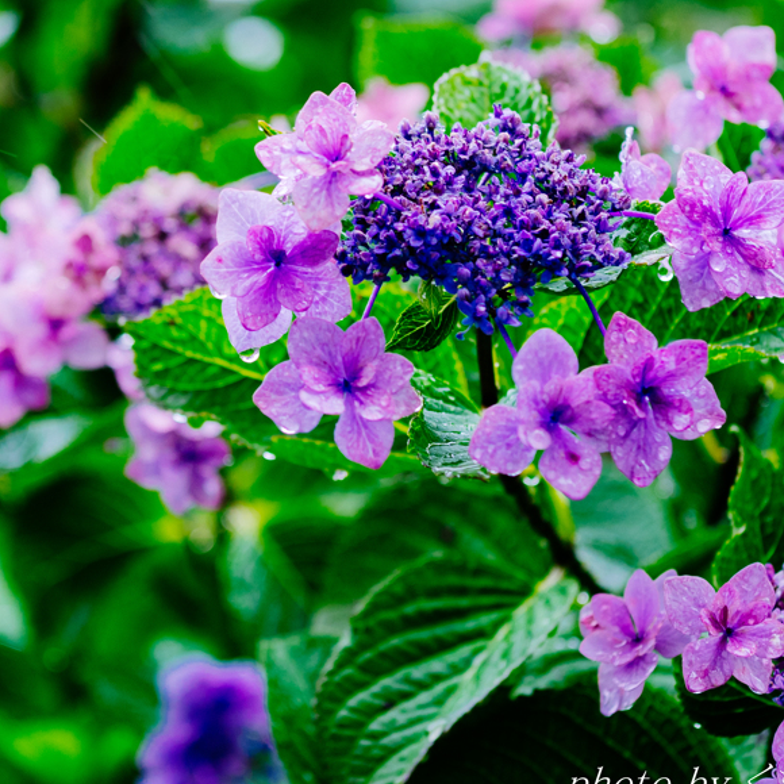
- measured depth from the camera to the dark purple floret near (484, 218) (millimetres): 325
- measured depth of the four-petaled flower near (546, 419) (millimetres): 327
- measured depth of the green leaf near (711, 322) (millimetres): 359
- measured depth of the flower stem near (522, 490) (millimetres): 369
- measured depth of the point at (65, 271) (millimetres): 449
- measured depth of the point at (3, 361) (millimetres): 466
